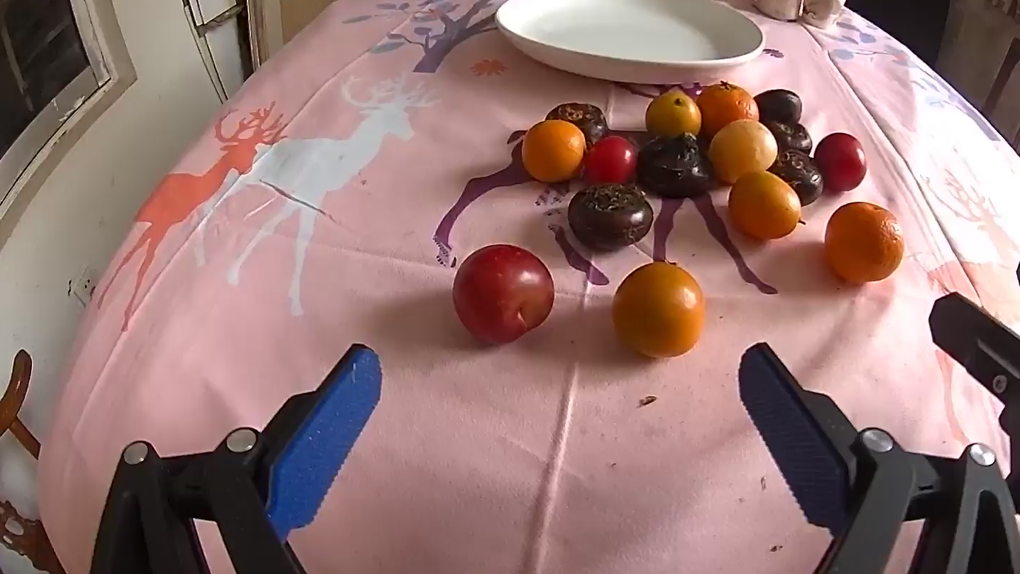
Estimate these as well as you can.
To give the orange fruit @ 862,235 more sideways clearance from the apple @ 503,290, which way should the orange fruit @ 862,235 be slid in the image, right or left?
(A) right
(B) left
A
Placing cropped thumbnails of the apple @ 503,290 and the orange fruit @ 862,235 side by side in their original left-to-right order, which would be at the left end, the apple @ 503,290 or the orange fruit @ 862,235?
(A) the orange fruit
(B) the apple
B
